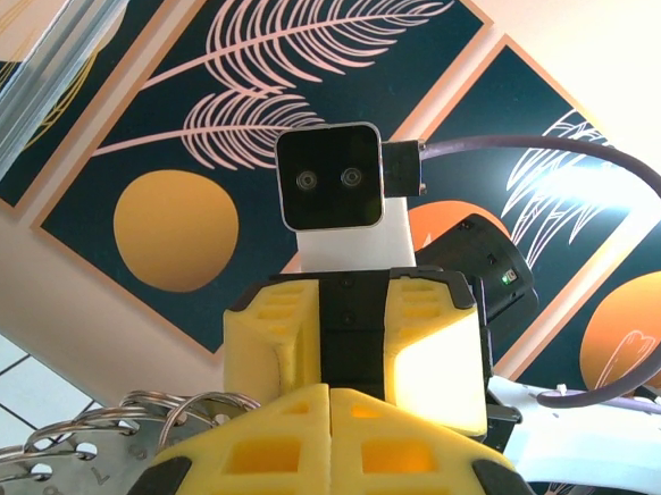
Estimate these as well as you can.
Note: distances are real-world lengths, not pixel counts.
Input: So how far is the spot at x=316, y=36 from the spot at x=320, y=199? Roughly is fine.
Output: It's about 20 in.
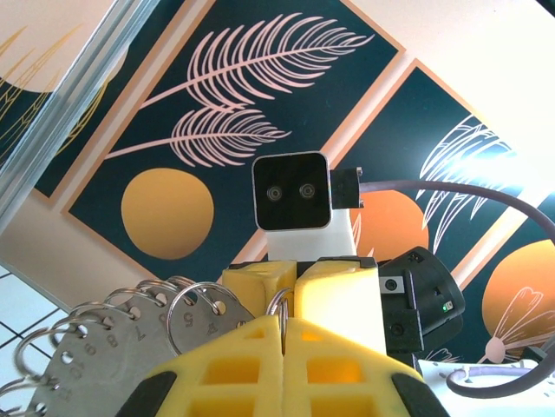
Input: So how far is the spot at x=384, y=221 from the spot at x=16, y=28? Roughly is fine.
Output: It's about 25 in.
